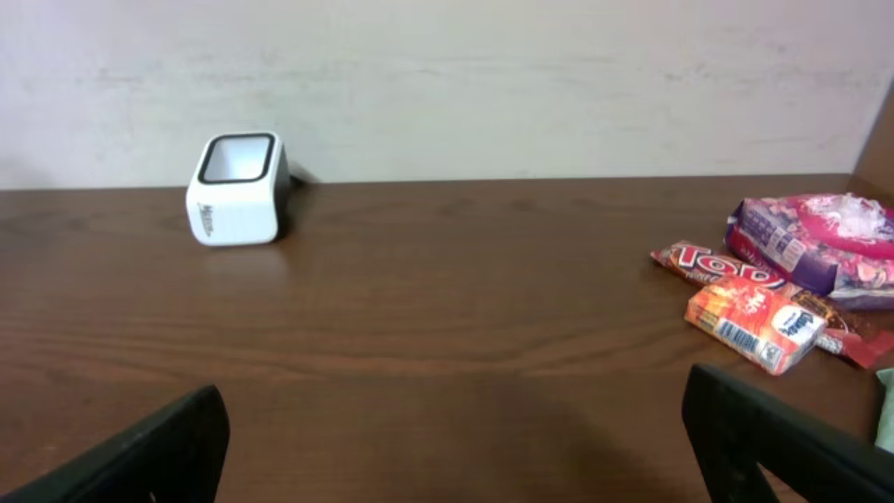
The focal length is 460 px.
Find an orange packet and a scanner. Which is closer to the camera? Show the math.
Orange packet: pixel (756, 320), depth: about 32.4 cm
Scanner: pixel (239, 189), depth: about 44.2 cm
Comparison: 32.4 < 44.2
Closer: orange packet
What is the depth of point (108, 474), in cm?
6.1
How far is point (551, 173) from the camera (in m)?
0.612
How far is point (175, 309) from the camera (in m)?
0.389
